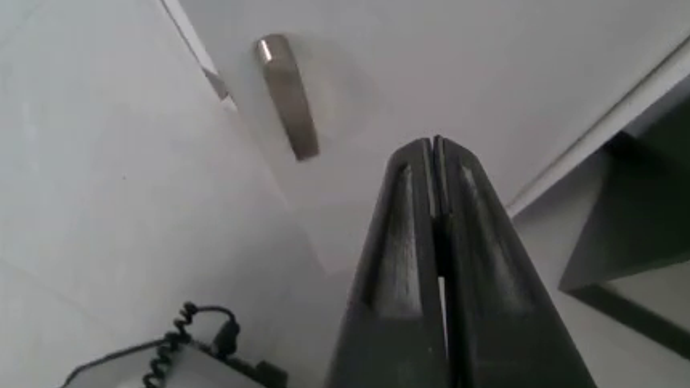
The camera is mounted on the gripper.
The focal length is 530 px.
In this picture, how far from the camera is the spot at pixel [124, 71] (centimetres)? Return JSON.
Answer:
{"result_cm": 107.7}
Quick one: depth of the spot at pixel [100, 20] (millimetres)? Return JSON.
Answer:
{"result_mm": 1115}
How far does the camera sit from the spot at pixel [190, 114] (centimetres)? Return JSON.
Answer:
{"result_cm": 103.8}
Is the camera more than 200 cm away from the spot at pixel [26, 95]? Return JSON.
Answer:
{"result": false}
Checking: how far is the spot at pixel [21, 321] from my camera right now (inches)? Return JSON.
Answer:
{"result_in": 39.0}
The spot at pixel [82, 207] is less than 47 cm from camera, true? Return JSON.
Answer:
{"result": false}
